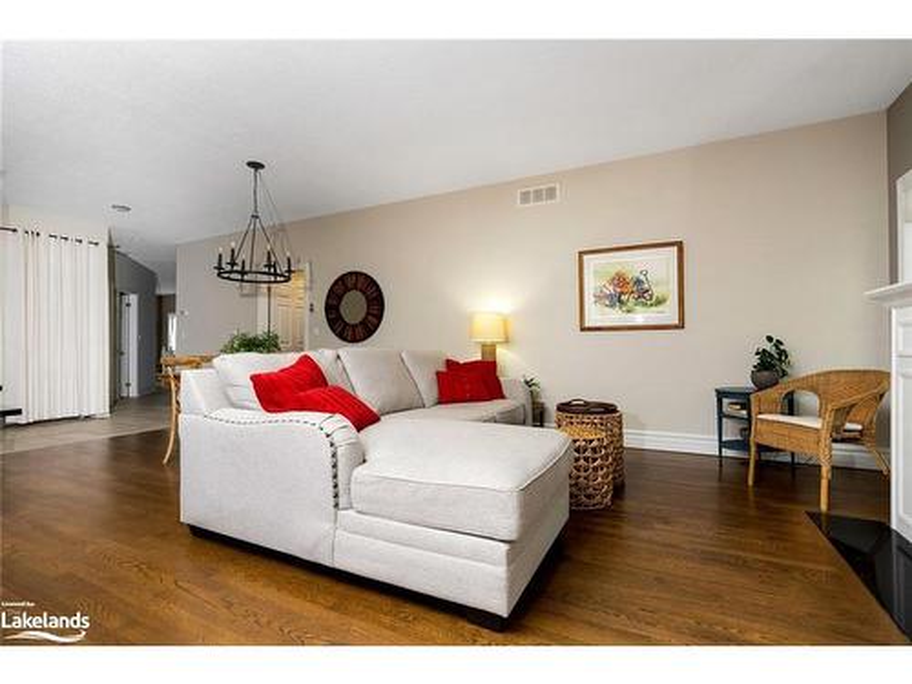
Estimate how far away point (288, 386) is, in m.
2.15
